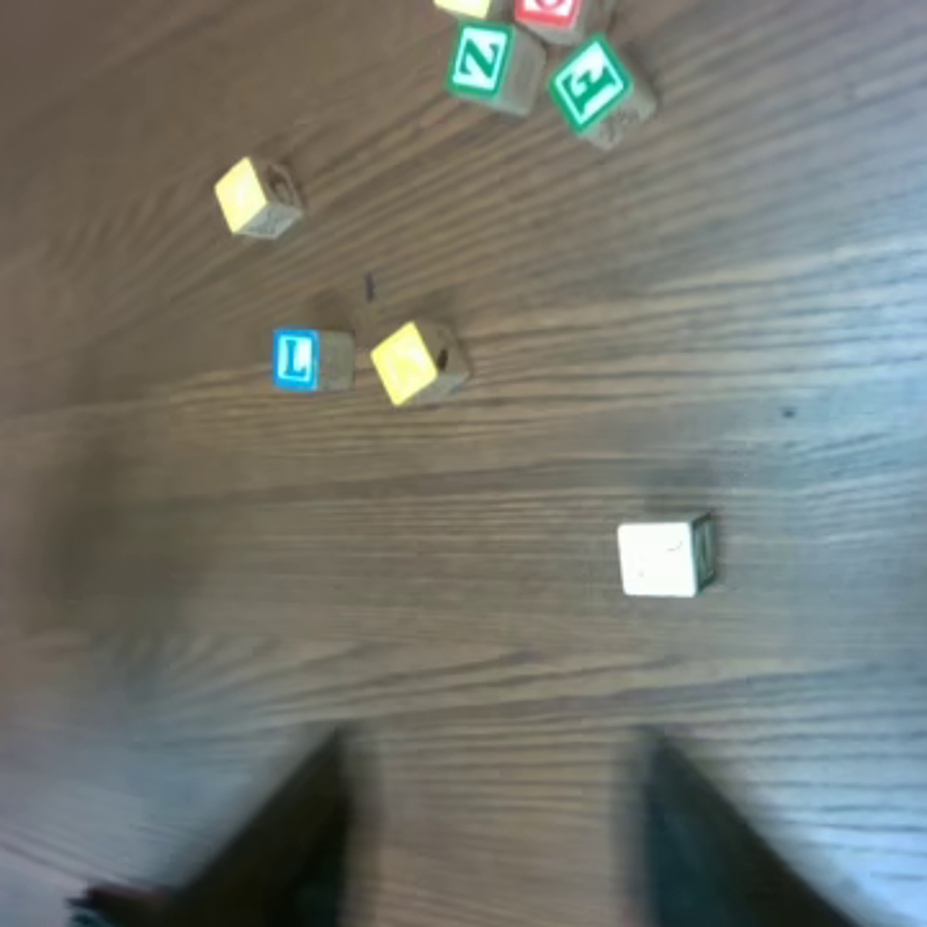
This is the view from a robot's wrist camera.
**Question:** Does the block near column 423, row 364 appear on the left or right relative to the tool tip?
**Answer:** left

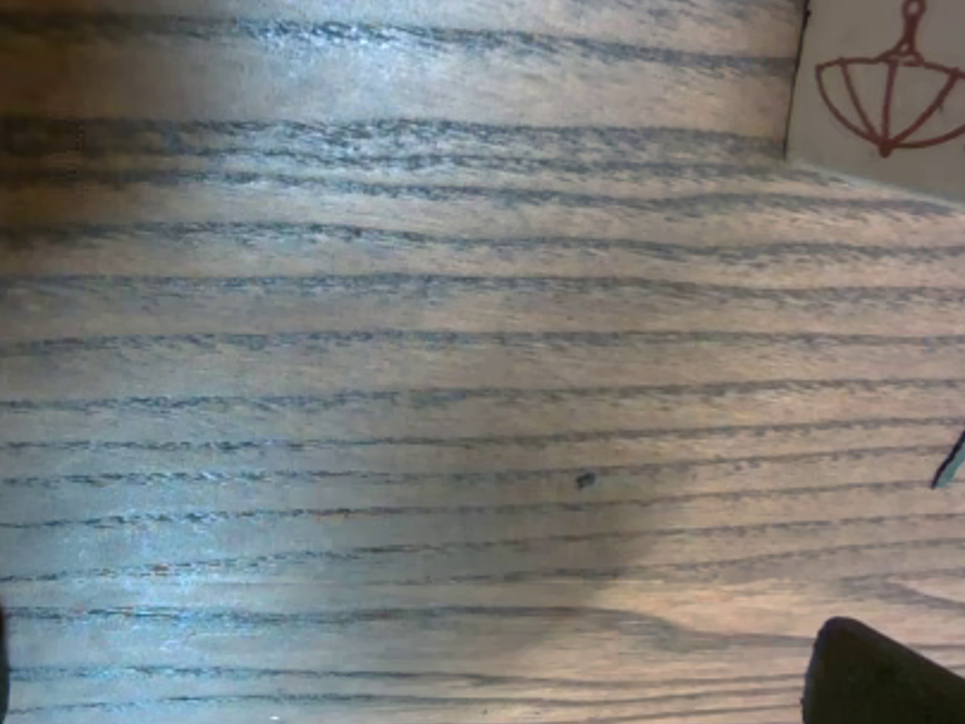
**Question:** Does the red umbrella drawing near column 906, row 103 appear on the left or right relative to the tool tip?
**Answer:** right

